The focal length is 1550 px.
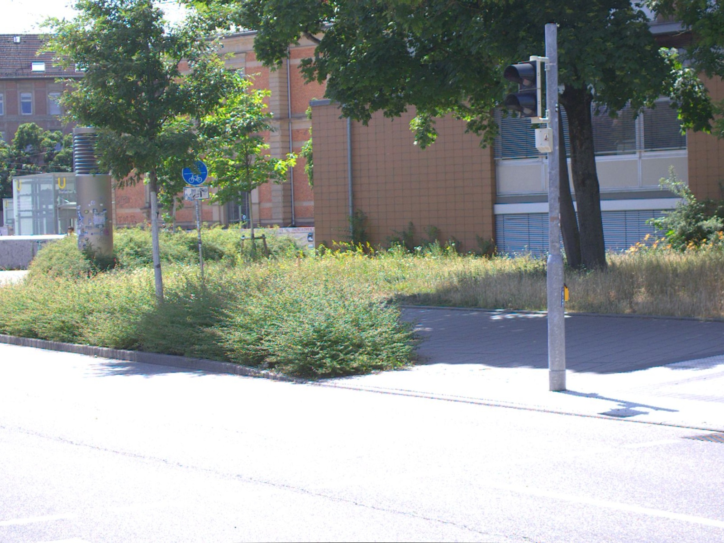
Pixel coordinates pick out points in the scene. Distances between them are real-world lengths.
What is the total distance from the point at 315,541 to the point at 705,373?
28.5 feet

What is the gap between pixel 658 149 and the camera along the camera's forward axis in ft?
127

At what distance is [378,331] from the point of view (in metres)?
18.1

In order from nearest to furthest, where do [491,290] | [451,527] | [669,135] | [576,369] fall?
[451,527] < [576,369] < [491,290] < [669,135]

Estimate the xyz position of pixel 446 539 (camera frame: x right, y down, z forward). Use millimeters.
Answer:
(448, 1400, 8174)

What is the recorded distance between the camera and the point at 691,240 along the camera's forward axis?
3621 cm

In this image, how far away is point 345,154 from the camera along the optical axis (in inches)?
1773

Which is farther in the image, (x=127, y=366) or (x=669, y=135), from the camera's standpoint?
(x=669, y=135)

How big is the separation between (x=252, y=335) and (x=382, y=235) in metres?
26.1

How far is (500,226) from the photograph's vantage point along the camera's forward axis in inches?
1641

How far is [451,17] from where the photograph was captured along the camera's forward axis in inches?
953

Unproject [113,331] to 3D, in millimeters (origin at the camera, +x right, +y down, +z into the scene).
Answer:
(-3530, 840, 22031)

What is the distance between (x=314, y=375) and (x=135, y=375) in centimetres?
232

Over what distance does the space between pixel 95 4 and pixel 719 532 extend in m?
15.4

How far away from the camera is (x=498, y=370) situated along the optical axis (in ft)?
56.5

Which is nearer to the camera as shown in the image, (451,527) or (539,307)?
(451,527)

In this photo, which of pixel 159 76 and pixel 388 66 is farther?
pixel 388 66

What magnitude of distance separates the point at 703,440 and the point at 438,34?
44.5 ft

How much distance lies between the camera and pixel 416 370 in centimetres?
1772

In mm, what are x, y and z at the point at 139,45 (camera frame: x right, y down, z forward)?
(-3036, -3064, 21087)

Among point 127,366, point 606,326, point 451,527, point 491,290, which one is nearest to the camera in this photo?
point 451,527

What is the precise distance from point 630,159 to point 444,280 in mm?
11536

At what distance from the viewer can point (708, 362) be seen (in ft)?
54.7
